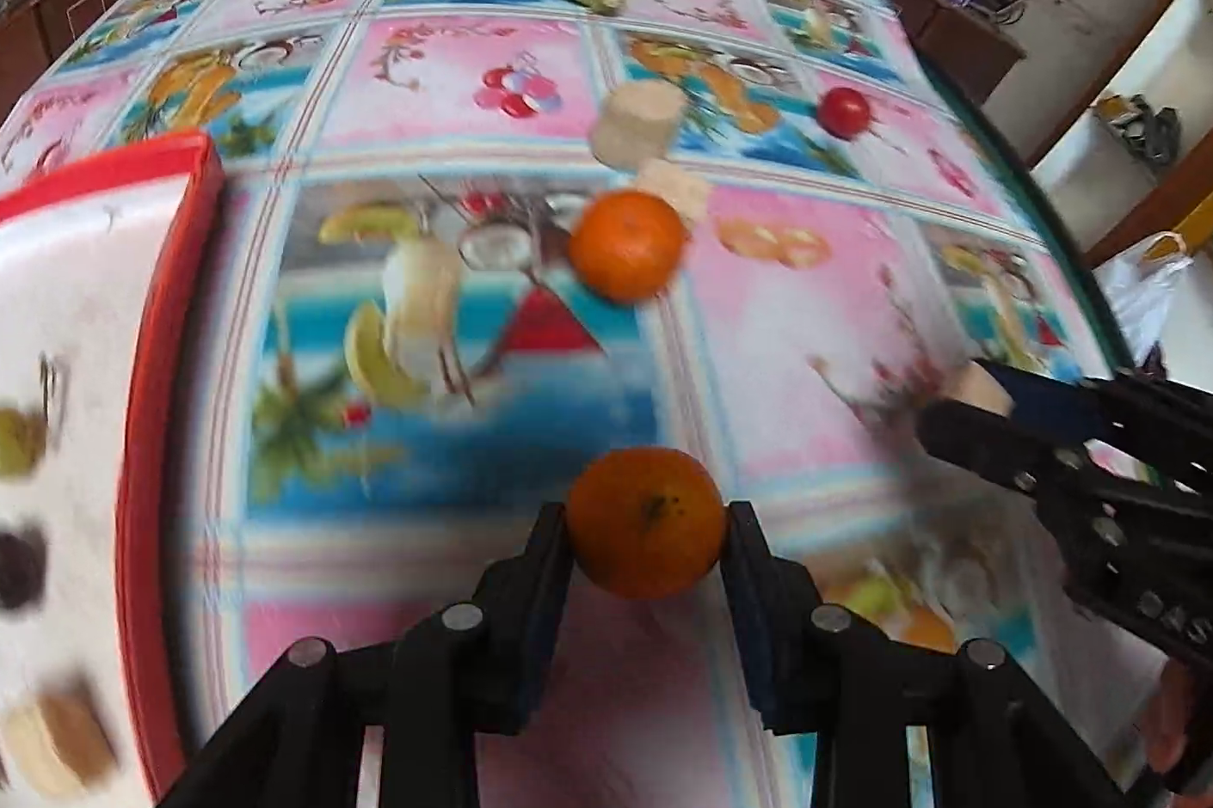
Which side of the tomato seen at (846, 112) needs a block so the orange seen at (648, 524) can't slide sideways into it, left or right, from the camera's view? left
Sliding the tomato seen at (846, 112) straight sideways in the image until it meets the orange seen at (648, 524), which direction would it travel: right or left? left
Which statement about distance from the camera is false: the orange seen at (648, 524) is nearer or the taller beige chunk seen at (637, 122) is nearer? the taller beige chunk is nearer
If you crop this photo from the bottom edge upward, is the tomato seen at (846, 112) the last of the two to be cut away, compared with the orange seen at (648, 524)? yes
